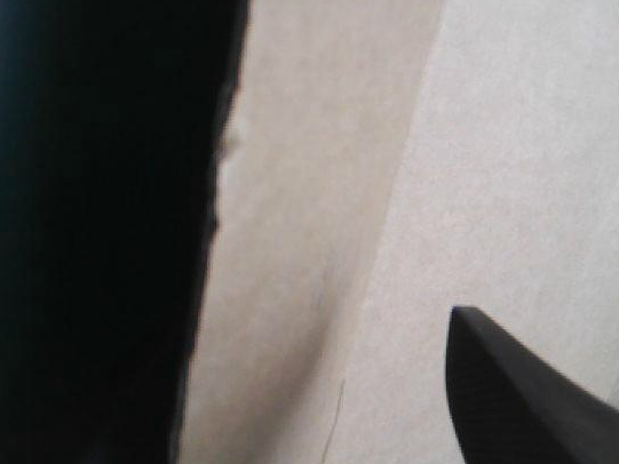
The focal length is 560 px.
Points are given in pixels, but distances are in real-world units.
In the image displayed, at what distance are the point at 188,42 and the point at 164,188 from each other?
2.7cm

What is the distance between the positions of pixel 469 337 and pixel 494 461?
0.02 m

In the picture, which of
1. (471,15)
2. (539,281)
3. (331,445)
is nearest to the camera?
(471,15)

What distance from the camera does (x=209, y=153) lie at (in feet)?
0.36

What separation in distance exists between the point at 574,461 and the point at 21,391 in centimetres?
9.0

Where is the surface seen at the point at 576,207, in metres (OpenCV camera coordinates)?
(0.114, -0.011, 0.243)

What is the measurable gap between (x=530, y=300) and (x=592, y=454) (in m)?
0.19

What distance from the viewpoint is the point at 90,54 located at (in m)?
0.09

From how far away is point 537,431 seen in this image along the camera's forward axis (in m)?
0.08

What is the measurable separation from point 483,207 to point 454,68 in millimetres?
56

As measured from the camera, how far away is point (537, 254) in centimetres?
23.5

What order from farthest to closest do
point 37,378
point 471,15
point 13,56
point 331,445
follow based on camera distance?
point 331,445 → point 471,15 → point 37,378 → point 13,56

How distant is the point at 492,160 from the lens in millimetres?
183

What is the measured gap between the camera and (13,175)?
0.296ft

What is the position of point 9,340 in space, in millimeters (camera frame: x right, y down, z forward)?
(-51, 18, 99)

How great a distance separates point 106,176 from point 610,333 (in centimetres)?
34.0

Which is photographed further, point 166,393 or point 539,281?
point 539,281

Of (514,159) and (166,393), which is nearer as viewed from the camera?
(166,393)

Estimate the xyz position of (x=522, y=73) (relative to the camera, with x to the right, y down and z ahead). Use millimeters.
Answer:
(67, -50, 176)

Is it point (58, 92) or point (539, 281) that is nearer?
point (58, 92)

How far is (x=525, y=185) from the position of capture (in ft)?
0.67

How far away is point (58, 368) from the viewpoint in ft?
0.35

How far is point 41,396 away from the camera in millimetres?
108
